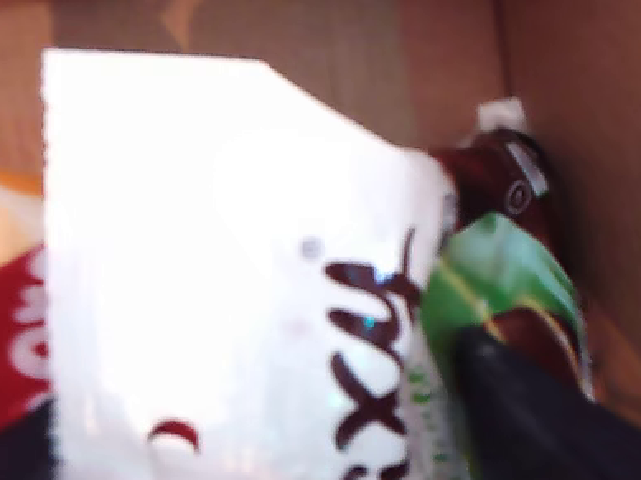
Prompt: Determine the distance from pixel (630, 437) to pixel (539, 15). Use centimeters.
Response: Approximately 9.0 centimeters.

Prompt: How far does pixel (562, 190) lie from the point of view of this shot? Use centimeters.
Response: It's 15.9 centimeters away.

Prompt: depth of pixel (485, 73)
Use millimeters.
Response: Estimated at 169 millimeters.

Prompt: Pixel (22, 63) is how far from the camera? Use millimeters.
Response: It's roughly 146 millimeters from the lens.

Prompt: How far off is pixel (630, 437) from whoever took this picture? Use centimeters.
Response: 9.4 centimeters or so.

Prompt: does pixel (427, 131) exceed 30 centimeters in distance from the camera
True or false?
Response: False.

